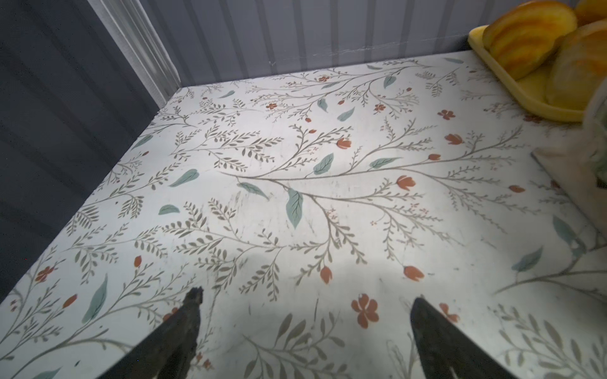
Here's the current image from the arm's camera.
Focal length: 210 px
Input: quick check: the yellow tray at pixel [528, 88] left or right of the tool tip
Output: right
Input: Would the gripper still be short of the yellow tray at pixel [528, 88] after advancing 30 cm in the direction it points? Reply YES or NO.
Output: NO
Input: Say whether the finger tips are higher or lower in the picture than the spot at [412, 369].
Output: higher
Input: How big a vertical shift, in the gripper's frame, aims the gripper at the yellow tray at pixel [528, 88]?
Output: up by 7.6 cm
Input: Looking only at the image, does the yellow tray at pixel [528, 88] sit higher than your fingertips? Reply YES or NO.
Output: YES
